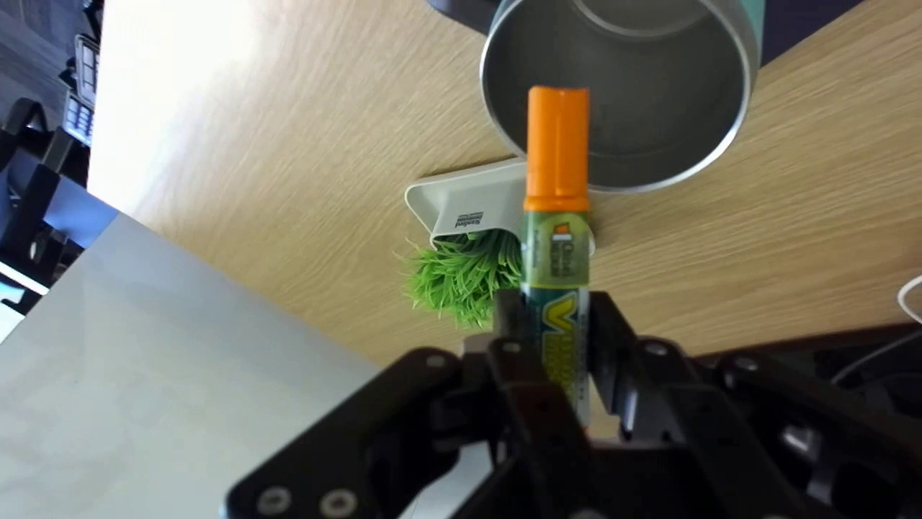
A ruler laid along the orange cap near (558,105) would read about 3.5 cm.
Side to side, the width of the orange cap near (558,105) is about 1.7 cm.
